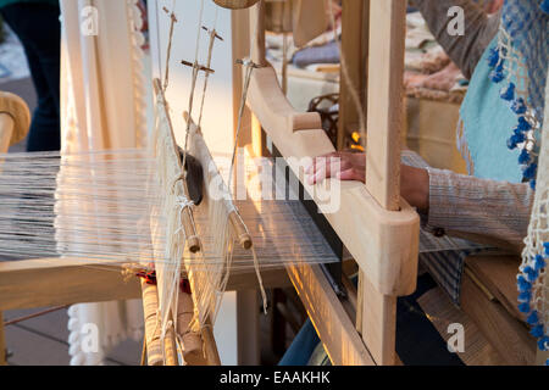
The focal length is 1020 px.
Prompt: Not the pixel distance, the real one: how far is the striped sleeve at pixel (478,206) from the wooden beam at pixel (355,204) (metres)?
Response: 0.35

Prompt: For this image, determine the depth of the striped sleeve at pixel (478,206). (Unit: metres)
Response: 1.68

